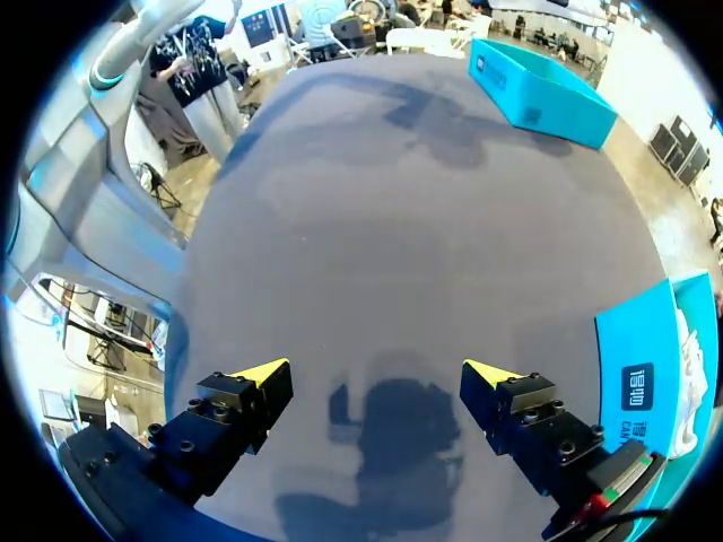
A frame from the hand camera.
Prompt: How far off is the spot at pixel (252,263) from whoever took this picture?
Response: The range from the camera to the spot at pixel (252,263) is 29.7 centimeters.

Prompt: How much further from the lens than the spot at pixel (489,325) is the spot at pixel (306,285)?
Response: The extra depth of the spot at pixel (306,285) over the spot at pixel (489,325) is 3.9 centimeters.

Prompt: Depth to the spot at pixel (386,324), please.
Response: In camera coordinates, the spot at pixel (386,324) has a depth of 25.1 centimeters.

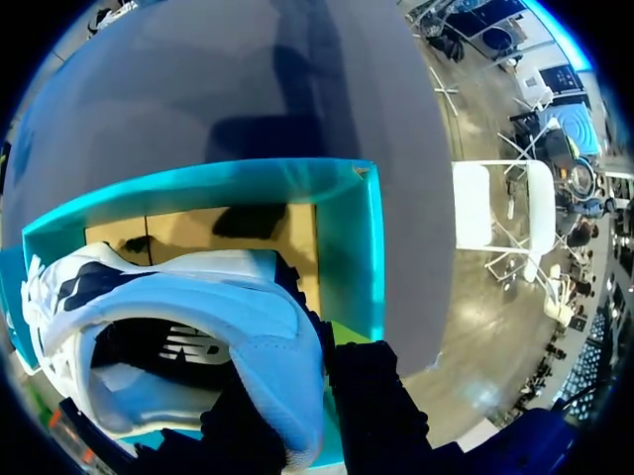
Prompt: How far off is the spot at pixel (393,129) from whoever took this picture?
Response: The range from the camera to the spot at pixel (393,129) is 25.2 centimeters.

Prompt: How much further from the lens than the spot at pixel (252,198) is the spot at pixel (448,344)?
Response: The extra depth of the spot at pixel (448,344) over the spot at pixel (252,198) is 122.9 centimeters.

Prompt: Depth to the spot at pixel (484,163), please.
Response: In camera coordinates, the spot at pixel (484,163) has a depth of 73.0 centimeters.

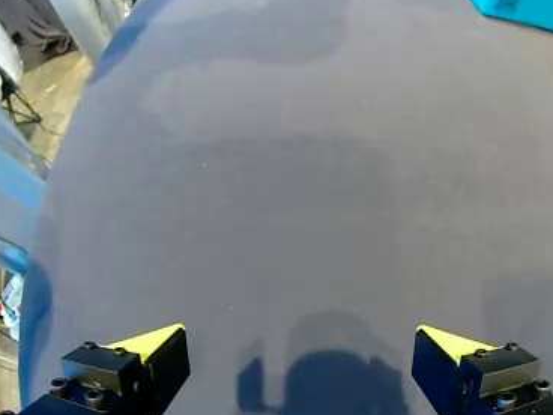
Prompt: How far off is the spot at pixel (203,414) from whoever took this picture?
Response: The range from the camera to the spot at pixel (203,414) is 21.6 centimeters.

Prompt: How much further from the lens than the spot at pixel (522,116) is the spot at pixel (110,9)?
Response: The extra depth of the spot at pixel (110,9) over the spot at pixel (522,116) is 102.6 centimeters.

Prompt: Depth to the spot at pixel (68,21), please.
Response: In camera coordinates, the spot at pixel (68,21) has a depth of 114.2 centimeters.

